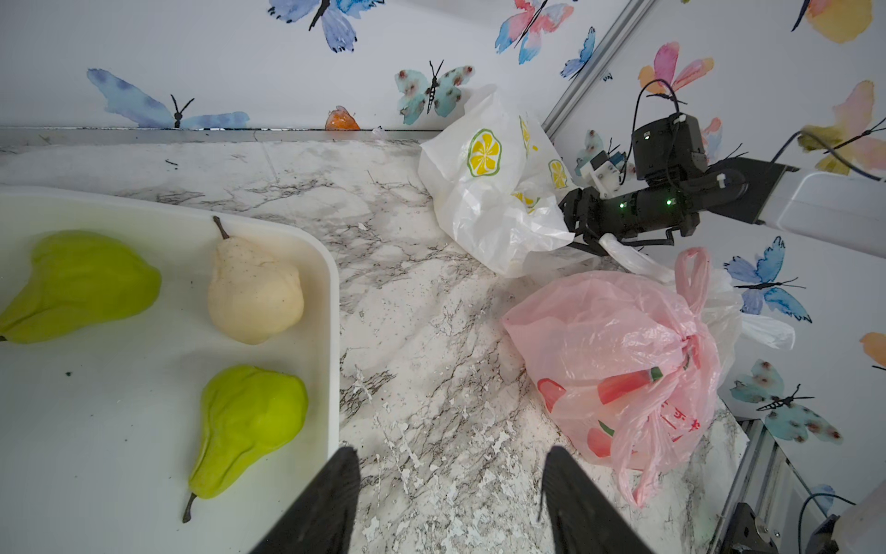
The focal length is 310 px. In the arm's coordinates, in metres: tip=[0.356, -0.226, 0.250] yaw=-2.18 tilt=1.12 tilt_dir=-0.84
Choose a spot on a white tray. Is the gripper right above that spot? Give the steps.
White tray: pixel (330, 297)
Going straight down, the gripper lands at: (335, 490)
Error right in the image: about -0.039 m
Error up in the image: about 0.135 m
Image right, in the arm's axes = (cos(yaw), sin(yaw)) = (cos(-2.18), sin(-2.18)) = (-0.572, -0.820)
Image up, in the arm's axes = (-sin(yaw), cos(yaw)) = (0.820, -0.572)
Move = error right * image right + error up * image up = -0.039 * (-0.572, -0.820) + 0.135 * (0.820, -0.572) = (0.133, -0.045) m
New position = tip + move = (0.356, -0.226) + (0.133, -0.045) = (0.489, -0.271) m
Distance to move = sqrt(0.133^2 + (-0.045)^2) = 0.140 m
Lined up (within 0.02 m)? 0.140 >= 0.02, so no
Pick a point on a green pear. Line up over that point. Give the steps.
Green pear: pixel (249, 418)
Going straight down, the gripper lands at: (335, 490)
Error right in the image: about -0.074 m
Error up in the image: about 0.038 m
Image right, in the arm's axes = (cos(yaw), sin(yaw)) = (cos(-2.18), sin(-2.18)) = (-0.572, -0.820)
Image up, in the arm's axes = (-sin(yaw), cos(yaw)) = (0.820, -0.572)
Move = error right * image right + error up * image up = -0.074 * (-0.572, -0.820) + 0.038 * (0.820, -0.572) = (0.073, 0.039) m
New position = tip + move = (0.356, -0.226) + (0.073, 0.039) = (0.429, -0.187) m
Distance to move = sqrt(0.073^2 + 0.039^2) = 0.083 m
Lined up already (within 0.02 m)? 0.083 >= 0.02, so no
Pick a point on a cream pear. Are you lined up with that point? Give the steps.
Cream pear: pixel (253, 293)
Going straight down, the gripper lands at: (335, 490)
Error right in the image: about -0.097 m
Error up in the image: about 0.124 m
Image right, in the arm's axes = (cos(yaw), sin(yaw)) = (cos(-2.18), sin(-2.18)) = (-0.572, -0.820)
Image up, in the arm's axes = (-sin(yaw), cos(yaw)) = (0.820, -0.572)
Move = error right * image right + error up * image up = -0.097 * (-0.572, -0.820) + 0.124 * (0.820, -0.572) = (0.157, 0.009) m
New position = tip + move = (0.356, -0.226) + (0.157, 0.009) = (0.513, -0.217) m
Distance to move = sqrt(0.157^2 + 0.009^2) = 0.157 m
Lined up (within 0.02 m)? 0.157 >= 0.02, so no
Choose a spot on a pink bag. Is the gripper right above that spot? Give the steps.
Pink bag: pixel (618, 345)
Going straight down, the gripper lands at: (335, 490)
Error right in the image: about 0.236 m
Error up in the image: about 0.114 m
Image right, in the arm's axes = (cos(yaw), sin(yaw)) = (cos(-2.18), sin(-2.18)) = (-0.572, -0.820)
Image up, in the arm's axes = (-sin(yaw), cos(yaw)) = (0.820, -0.572)
Move = error right * image right + error up * image up = 0.236 * (-0.572, -0.820) + 0.114 * (0.820, -0.572) = (-0.042, -0.259) m
New position = tip + move = (0.356, -0.226) + (-0.042, -0.259) = (0.314, -0.485) m
Distance to move = sqrt((-0.042)^2 + (-0.259)^2) = 0.262 m
Lined up (within 0.02 m)? 0.262 >= 0.02, so no
